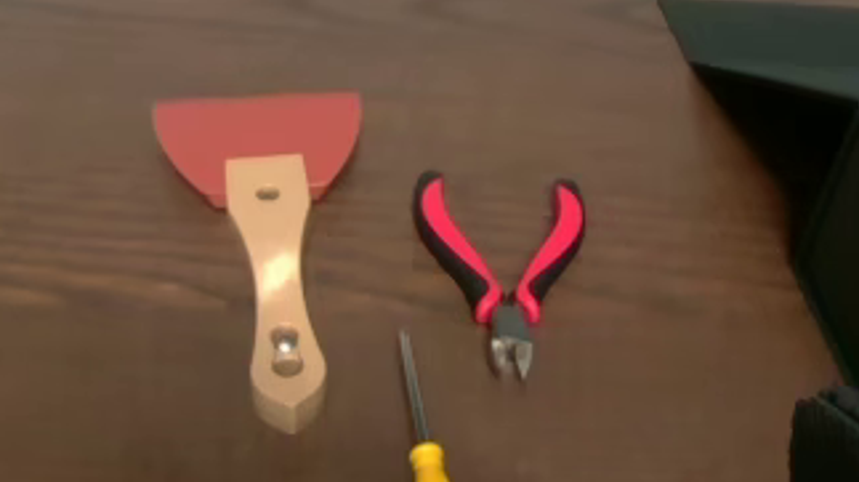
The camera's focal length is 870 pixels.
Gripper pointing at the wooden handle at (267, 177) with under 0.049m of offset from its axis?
no
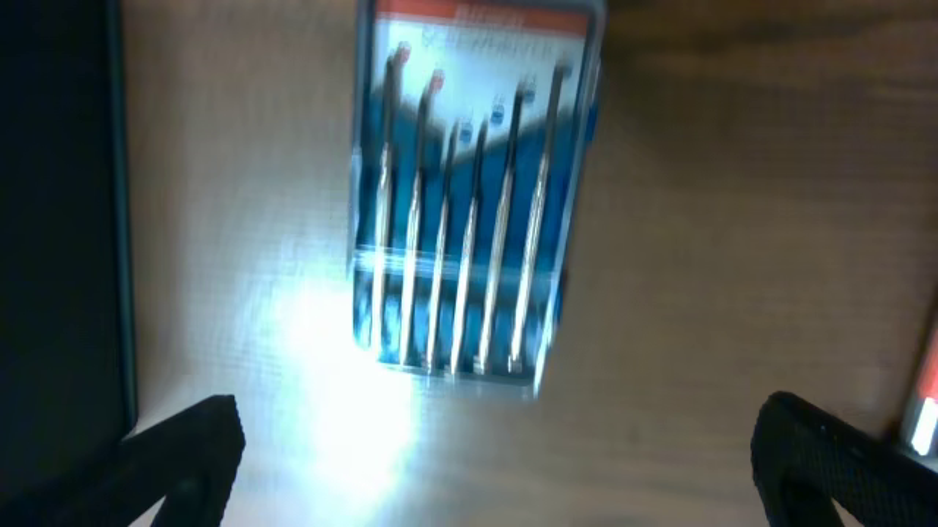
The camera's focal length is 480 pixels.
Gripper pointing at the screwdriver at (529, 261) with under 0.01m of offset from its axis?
no
